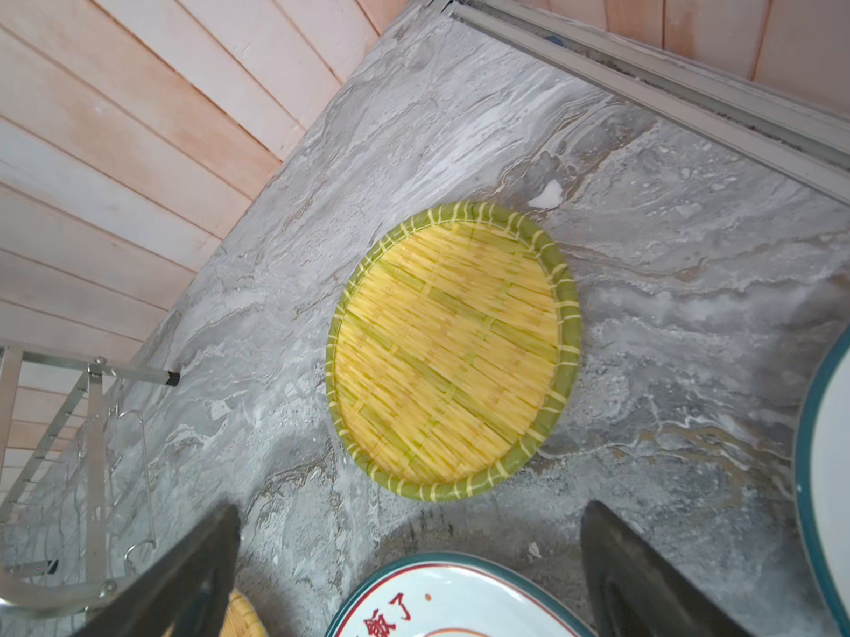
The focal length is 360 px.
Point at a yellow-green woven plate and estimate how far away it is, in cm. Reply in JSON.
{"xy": [452, 351], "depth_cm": 23.3}
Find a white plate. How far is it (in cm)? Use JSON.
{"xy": [435, 599], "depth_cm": 18.9}
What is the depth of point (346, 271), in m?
0.328
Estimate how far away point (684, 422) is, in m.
0.164
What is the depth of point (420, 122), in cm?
33.1
